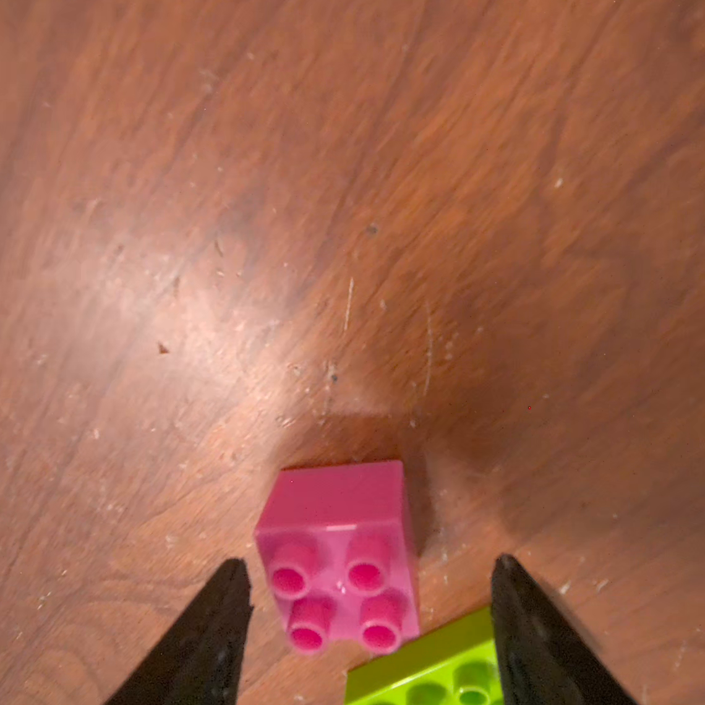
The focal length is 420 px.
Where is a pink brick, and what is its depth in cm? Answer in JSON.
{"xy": [333, 532], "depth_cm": 8.3}
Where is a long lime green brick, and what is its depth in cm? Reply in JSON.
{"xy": [431, 684], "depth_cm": 11.3}
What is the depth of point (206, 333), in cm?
9.3
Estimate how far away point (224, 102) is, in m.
0.077
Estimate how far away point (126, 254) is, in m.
0.089
